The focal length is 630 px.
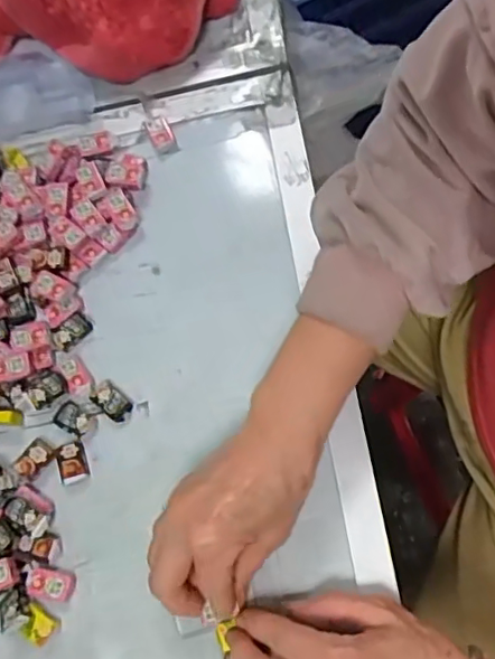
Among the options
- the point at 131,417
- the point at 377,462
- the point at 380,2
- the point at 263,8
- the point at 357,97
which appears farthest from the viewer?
the point at 377,462

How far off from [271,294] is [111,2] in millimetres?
242

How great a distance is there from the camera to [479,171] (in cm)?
32.9

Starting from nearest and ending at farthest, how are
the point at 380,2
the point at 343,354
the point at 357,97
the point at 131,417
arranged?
1. the point at 343,354
2. the point at 131,417
3. the point at 357,97
4. the point at 380,2

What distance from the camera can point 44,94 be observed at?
522mm

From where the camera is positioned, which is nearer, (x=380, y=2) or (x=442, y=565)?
(x=442, y=565)

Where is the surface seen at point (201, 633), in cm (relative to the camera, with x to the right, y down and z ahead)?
(-2.8, 19.2, 39.1)

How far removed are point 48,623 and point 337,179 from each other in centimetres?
32.9

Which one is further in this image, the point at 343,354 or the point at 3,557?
the point at 3,557

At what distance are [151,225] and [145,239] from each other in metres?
0.012

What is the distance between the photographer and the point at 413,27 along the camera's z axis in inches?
37.13

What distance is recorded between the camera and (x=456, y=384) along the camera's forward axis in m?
0.436

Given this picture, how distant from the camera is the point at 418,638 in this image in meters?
0.328

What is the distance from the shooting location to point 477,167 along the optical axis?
327mm

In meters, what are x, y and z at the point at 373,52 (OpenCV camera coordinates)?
(0.115, -0.249, 0.567)

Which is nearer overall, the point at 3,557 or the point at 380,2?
the point at 3,557

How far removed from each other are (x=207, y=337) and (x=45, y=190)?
0.166 m

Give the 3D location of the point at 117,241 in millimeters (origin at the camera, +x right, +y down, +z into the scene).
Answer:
(-92, -63, 470)

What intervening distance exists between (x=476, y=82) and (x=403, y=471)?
78.6 cm

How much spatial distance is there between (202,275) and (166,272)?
2.7cm

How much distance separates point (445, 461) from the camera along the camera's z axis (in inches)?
38.33

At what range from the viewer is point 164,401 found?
43.8cm

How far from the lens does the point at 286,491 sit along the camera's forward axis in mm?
342
